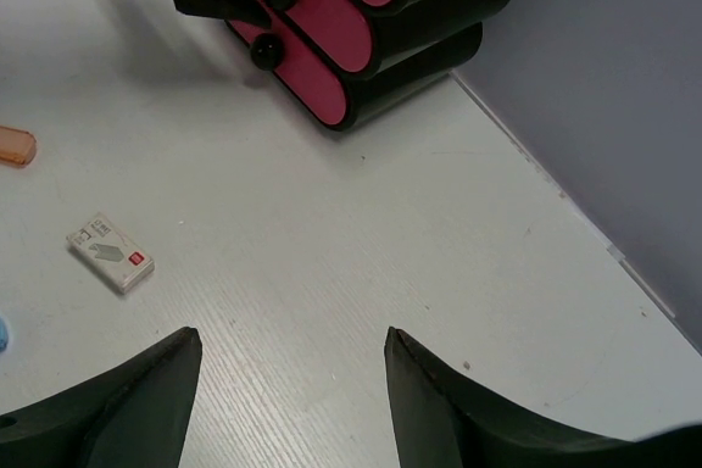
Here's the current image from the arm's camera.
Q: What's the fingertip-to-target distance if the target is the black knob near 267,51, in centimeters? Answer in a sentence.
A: Right now, the black knob near 267,51 is 35.1 cm from the gripper tips.
